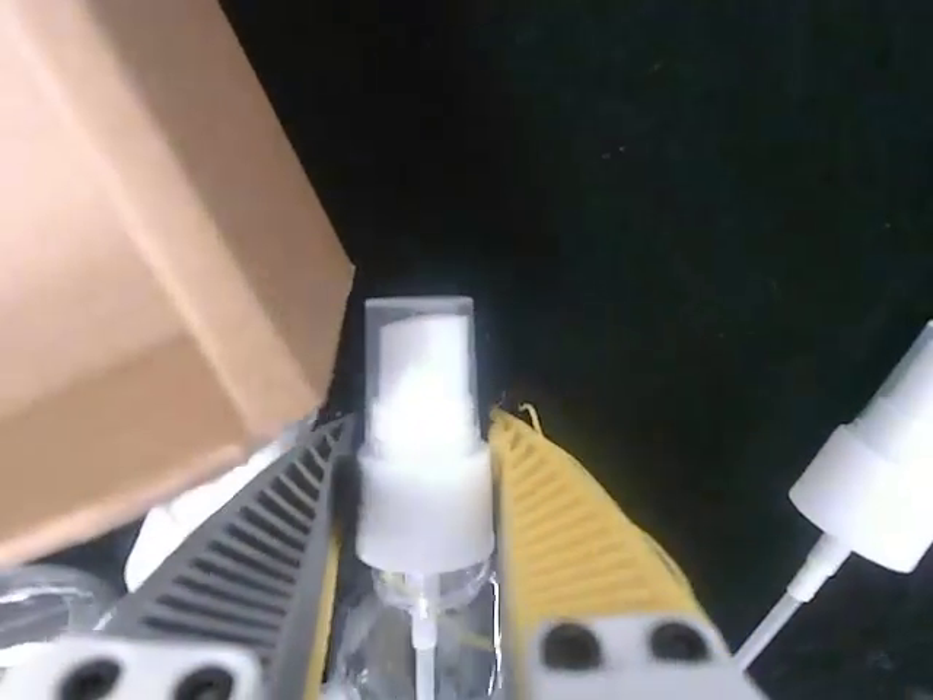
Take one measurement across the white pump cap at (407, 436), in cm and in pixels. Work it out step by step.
Real span ≈ 2.0 cm
Opposite edges: (366, 436), (478, 436)
Span in pixels = 478 - 366 = 112 px
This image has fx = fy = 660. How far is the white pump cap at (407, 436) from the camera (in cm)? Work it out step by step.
Distance = focal length · real span / span in pixels = 660 · 2.0 / 112 = 11.8 cm
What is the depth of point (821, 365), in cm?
12.4
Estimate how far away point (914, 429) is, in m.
0.116
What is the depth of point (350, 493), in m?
0.115
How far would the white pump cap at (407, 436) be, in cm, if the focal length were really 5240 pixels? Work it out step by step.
Distance = focal length · real span / span in pixels = 5240 · 2.0 / 112 = 93.6 cm
